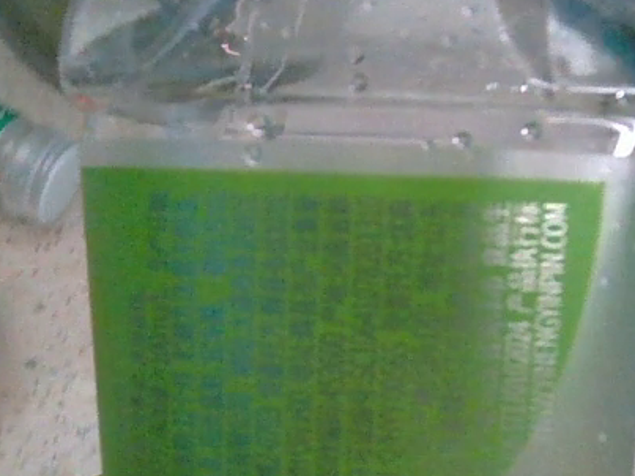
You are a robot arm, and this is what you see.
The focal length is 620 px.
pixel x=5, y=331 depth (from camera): 26.3 centimetres
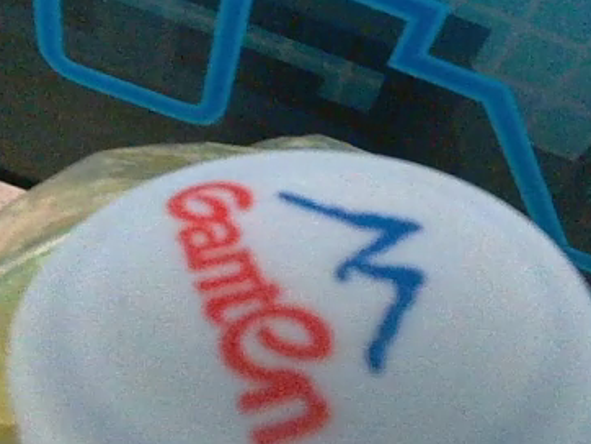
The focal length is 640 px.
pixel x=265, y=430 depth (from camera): 5.1 centimetres
